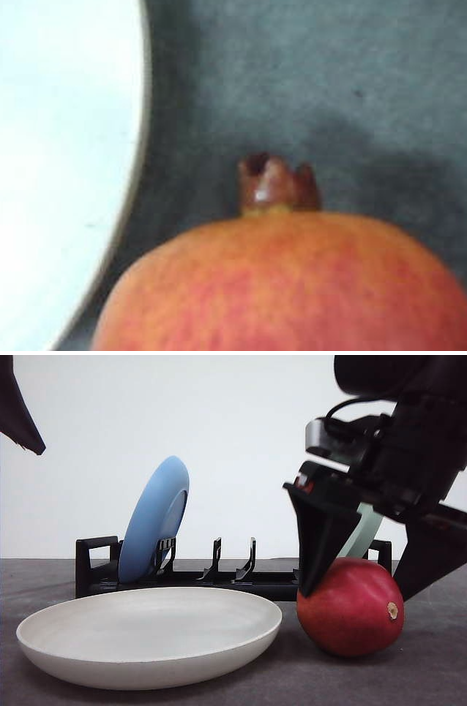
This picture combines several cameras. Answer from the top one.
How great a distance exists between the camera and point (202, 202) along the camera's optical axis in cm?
17.1

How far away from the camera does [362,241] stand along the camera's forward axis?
0.349ft

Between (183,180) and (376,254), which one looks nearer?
(376,254)

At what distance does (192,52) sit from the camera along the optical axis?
0.578ft

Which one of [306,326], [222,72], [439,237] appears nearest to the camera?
[306,326]

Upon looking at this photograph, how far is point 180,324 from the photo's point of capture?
0.098 m

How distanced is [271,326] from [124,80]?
0.088 meters

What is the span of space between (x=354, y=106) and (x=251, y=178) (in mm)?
49

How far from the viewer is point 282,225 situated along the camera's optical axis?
0.108 m

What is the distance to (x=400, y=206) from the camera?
0.156 metres

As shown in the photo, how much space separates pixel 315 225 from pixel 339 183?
0.054m

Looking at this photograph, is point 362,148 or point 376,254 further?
point 362,148

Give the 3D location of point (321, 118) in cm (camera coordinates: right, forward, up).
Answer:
(2.2, 16.4, 1.4)

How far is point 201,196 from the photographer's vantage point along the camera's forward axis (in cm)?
17.2

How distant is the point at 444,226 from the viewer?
15.2cm

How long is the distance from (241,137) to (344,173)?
2.8 cm

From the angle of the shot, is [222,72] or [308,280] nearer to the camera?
[308,280]

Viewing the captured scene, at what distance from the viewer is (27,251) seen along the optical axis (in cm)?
18.2

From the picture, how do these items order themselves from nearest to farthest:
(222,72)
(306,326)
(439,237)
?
(306,326) < (439,237) < (222,72)

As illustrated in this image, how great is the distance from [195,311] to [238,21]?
9.6cm

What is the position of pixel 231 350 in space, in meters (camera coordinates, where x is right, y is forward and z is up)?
(0.000, 0.094, -0.025)

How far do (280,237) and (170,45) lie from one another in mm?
88

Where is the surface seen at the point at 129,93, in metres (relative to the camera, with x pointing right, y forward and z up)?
(-0.024, 0.161, 0.019)
